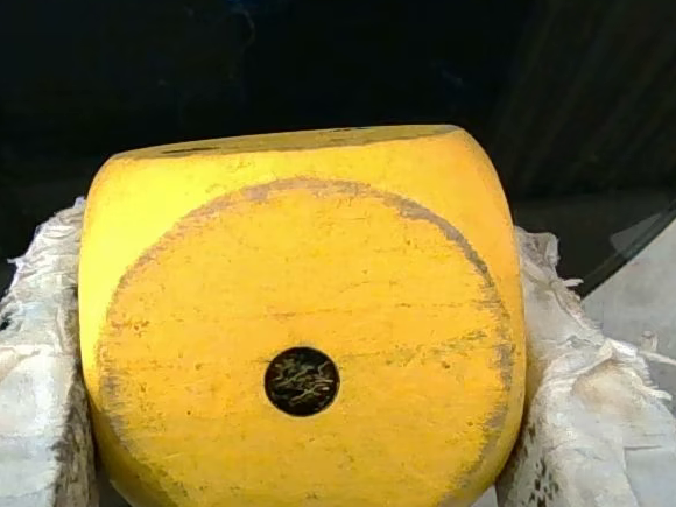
viewer distance to the black round table at pixel (35, 65) (centimetres): 32
viewer distance to the spot at (314, 85) (centimetres): 33
viewer distance to the spot at (351, 100) (centimetres): 33
viewer distance to the spot at (650, 308) (centimetres): 74
viewer distance to the spot at (535, 25) (centimetres): 35
viewer distance to the spot at (520, 124) (centimetres): 33
depth of the spot at (621, 46) (centimetres): 35
